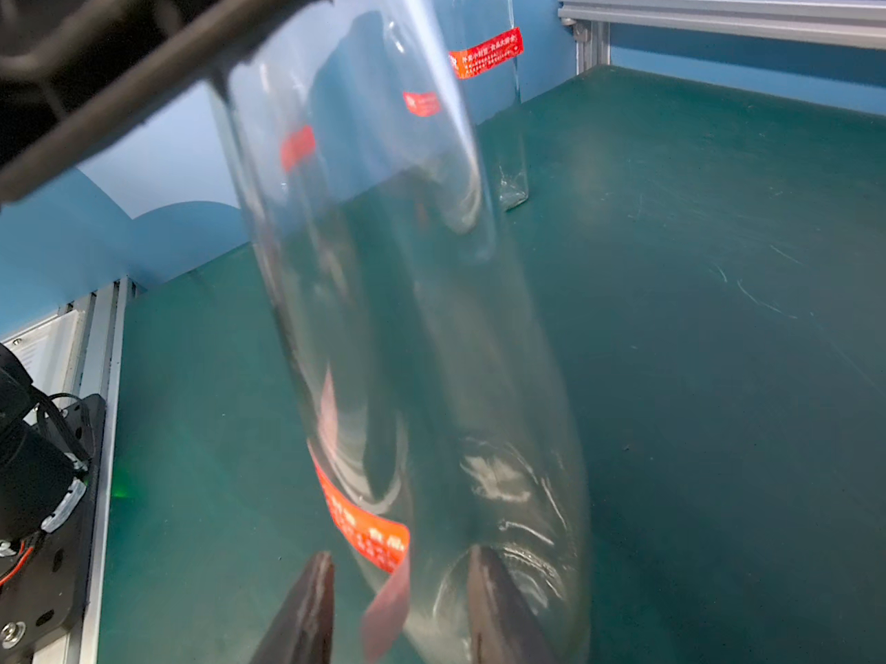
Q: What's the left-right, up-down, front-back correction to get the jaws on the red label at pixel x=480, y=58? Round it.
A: 7cm to the right, then 10cm up, then 38cm forward.
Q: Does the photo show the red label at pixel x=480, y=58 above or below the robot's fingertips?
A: Above.
